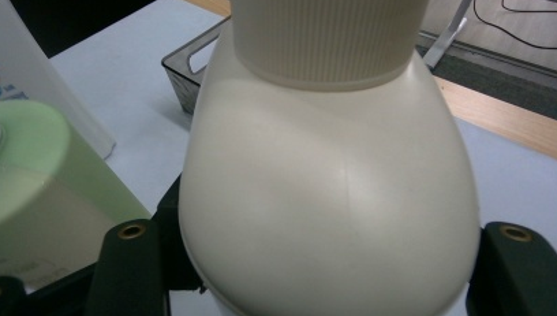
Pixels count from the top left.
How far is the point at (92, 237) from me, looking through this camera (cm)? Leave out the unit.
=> 15.7
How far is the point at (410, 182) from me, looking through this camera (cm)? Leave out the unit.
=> 6.5
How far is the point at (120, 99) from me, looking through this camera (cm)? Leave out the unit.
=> 41.0
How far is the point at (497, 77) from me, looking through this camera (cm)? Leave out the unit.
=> 134.2
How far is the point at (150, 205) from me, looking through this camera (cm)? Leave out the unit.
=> 31.5
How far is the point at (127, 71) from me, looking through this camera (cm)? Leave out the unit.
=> 44.5
